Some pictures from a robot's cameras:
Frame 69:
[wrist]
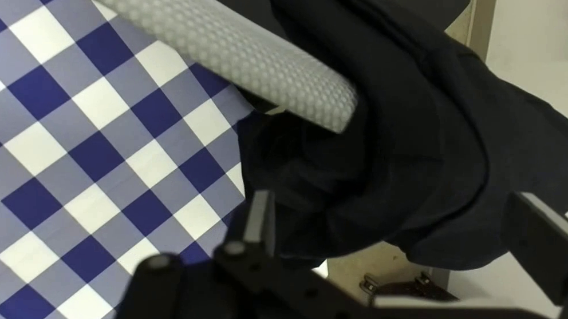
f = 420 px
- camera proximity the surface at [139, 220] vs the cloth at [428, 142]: The cloth at [428, 142].
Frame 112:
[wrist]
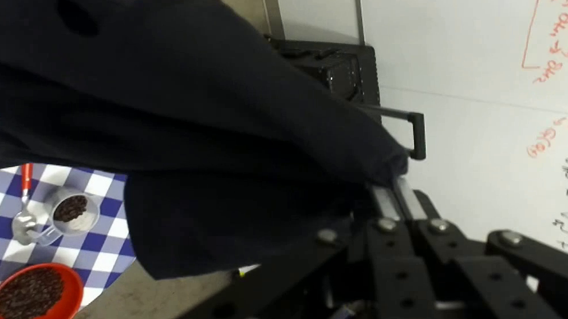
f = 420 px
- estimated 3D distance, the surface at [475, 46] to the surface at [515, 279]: 138.1 centimeters.
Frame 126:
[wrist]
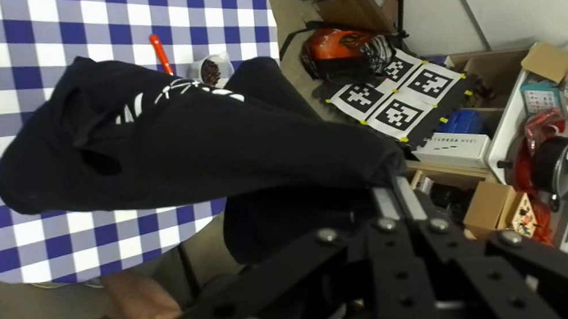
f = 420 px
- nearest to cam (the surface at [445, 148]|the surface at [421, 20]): The surface at [445, 148].
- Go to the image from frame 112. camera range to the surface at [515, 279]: 9.3 centimeters.
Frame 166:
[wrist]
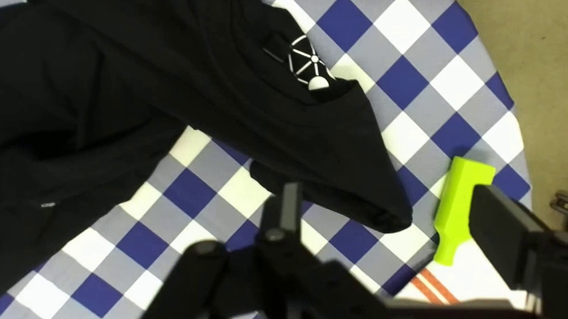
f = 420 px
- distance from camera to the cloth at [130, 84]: 40.0 centimeters.
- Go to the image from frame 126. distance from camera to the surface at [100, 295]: 162.5 centimeters.
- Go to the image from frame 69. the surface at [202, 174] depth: 54.0 centimeters.
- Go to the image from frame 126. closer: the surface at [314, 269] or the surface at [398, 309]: The surface at [398, 309].
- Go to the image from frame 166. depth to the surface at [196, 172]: 47.2 centimeters.
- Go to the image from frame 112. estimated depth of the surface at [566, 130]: 121.2 centimeters.
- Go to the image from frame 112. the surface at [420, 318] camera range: 8.1 centimeters.
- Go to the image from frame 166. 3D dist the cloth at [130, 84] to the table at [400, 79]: 27.5 centimeters.
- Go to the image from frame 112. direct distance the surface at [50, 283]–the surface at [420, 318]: 95.7 centimeters.
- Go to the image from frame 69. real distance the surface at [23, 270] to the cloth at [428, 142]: 48.9 centimeters.
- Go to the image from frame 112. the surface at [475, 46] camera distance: 129.7 centimeters.
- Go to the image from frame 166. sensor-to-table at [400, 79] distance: 45.1 centimeters.
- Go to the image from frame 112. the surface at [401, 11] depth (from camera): 143.3 centimeters.
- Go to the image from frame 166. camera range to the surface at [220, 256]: 11.3 centimeters.
